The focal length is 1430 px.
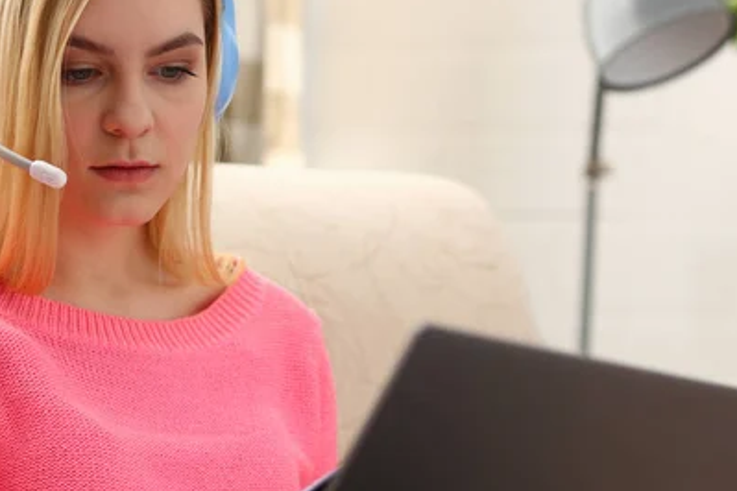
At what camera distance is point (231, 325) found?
1.09 metres

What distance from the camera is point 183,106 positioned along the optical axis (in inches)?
39.0

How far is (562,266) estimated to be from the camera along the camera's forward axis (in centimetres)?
267

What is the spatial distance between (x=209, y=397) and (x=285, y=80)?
150cm

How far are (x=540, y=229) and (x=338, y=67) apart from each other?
0.48 metres

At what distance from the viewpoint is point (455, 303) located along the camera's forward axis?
4.51 feet

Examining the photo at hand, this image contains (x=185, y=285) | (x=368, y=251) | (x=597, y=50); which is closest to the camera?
(x=185, y=285)

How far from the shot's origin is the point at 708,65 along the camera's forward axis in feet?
8.55

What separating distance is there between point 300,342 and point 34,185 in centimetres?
29

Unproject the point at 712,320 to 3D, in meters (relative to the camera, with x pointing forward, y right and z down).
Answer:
(2.63, 0.63, 0.14)

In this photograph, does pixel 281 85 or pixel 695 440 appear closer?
pixel 695 440

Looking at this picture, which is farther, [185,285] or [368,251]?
[368,251]

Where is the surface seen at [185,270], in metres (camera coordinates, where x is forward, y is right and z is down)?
(1.11, -0.14, 0.02)

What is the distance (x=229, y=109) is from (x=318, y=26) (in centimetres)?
33

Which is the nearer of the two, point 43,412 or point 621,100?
point 43,412

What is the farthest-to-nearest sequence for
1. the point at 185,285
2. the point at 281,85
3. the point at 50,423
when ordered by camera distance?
the point at 281,85 → the point at 185,285 → the point at 50,423

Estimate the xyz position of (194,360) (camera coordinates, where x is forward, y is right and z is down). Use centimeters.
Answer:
(103, -13, 8)

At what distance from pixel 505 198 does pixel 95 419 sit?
5.95 ft

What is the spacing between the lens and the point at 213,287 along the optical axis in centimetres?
112

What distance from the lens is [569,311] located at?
268cm

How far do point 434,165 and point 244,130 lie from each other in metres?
0.41

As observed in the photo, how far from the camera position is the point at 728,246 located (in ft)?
8.61

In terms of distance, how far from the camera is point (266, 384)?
1.09 m
